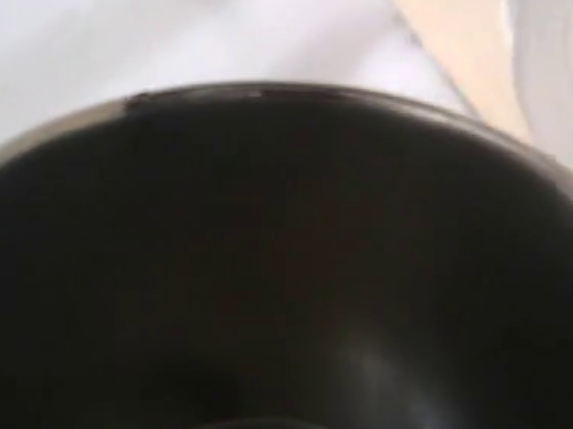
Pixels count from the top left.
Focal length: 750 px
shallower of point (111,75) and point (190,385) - Point (190,385)
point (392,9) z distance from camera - 22.0 inches
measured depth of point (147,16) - 21.8 inches
